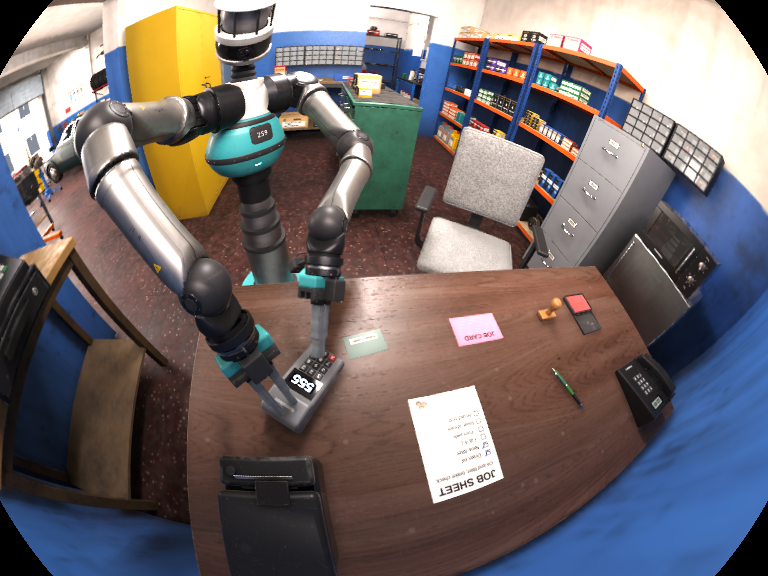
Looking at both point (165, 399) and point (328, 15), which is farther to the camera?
point (328, 15)

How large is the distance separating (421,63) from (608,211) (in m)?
5.603

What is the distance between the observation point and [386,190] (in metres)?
1.874

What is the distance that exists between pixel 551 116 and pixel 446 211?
5.214 ft

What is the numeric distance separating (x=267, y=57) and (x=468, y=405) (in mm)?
4356

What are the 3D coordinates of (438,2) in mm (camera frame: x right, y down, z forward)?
(779, -4078, 2122)

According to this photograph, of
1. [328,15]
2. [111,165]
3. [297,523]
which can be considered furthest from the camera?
[328,15]

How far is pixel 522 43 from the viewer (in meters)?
1.505

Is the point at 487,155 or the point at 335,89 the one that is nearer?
the point at 487,155

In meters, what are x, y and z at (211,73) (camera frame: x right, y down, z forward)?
(-1.520, -1.891, 1.424)

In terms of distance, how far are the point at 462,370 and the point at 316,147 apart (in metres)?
3.399

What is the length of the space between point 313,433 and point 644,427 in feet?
2.997

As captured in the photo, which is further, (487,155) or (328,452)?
(487,155)

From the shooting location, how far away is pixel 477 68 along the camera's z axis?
228.2 centimetres

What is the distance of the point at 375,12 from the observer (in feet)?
13.834

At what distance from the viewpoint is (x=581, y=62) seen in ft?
4.031

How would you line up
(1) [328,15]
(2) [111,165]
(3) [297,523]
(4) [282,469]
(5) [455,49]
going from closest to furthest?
1. (2) [111,165]
2. (3) [297,523]
3. (4) [282,469]
4. (1) [328,15]
5. (5) [455,49]

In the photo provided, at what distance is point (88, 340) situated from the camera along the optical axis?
77.1 cm

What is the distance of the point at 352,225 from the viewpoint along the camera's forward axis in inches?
78.72

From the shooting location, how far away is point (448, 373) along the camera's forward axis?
20.67 inches

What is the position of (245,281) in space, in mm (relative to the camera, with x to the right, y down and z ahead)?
(-593, -28, 1027)

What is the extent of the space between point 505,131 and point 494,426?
3.477 metres

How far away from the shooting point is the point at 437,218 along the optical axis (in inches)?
54.78
